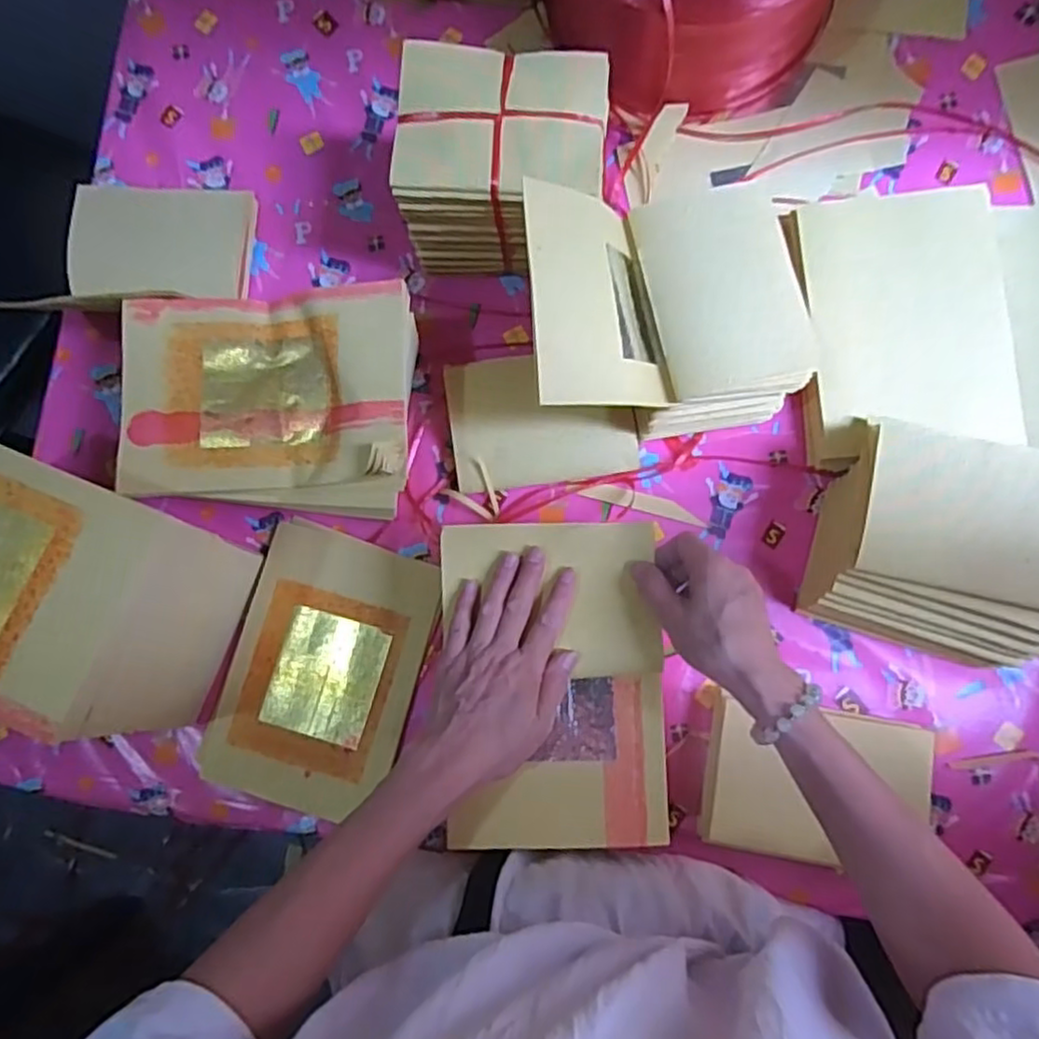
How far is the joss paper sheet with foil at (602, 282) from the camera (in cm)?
51.7
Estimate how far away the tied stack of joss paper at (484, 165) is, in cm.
58.1
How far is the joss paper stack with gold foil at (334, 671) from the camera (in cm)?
61.2
